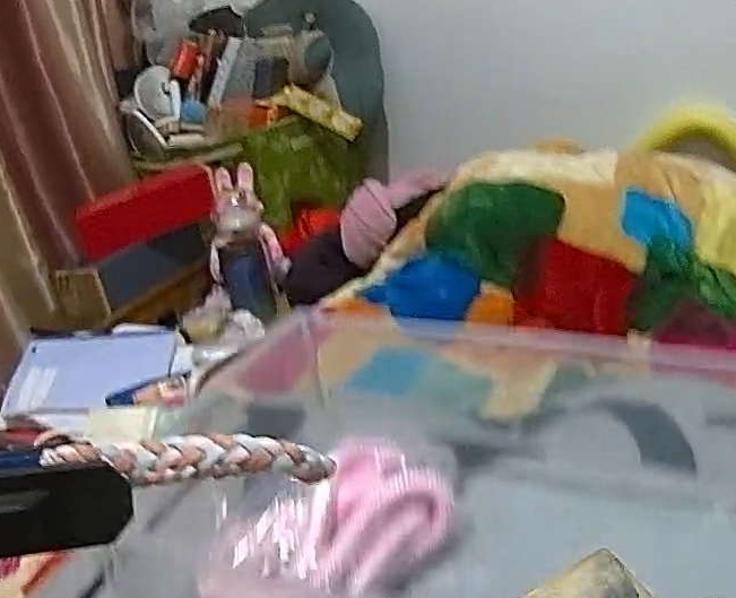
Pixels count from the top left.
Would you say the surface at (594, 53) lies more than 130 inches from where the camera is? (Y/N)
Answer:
N
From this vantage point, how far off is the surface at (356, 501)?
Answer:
I'd say 11.1 inches.
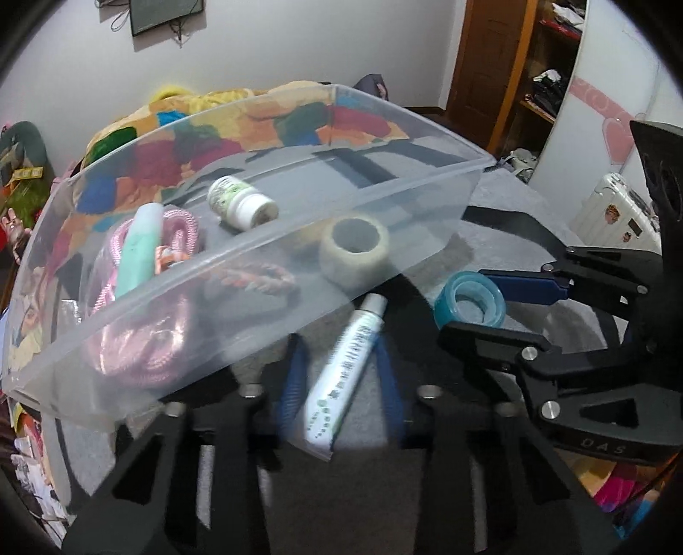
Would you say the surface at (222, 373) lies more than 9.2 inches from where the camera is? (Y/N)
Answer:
N
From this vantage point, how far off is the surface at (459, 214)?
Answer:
I'd say 5.6 inches.
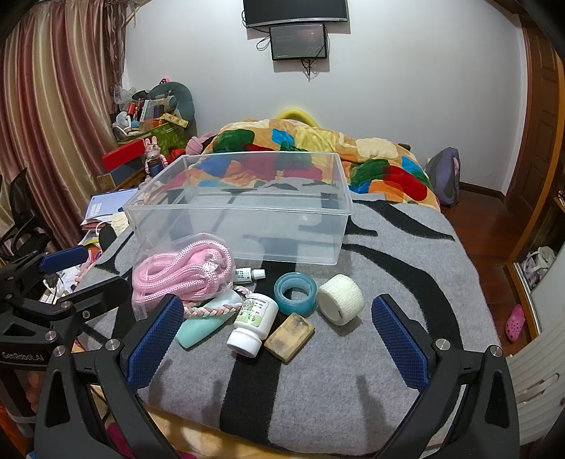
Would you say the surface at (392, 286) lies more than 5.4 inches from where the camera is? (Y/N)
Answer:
Y
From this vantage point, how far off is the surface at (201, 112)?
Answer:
I'd say 64.7 inches.
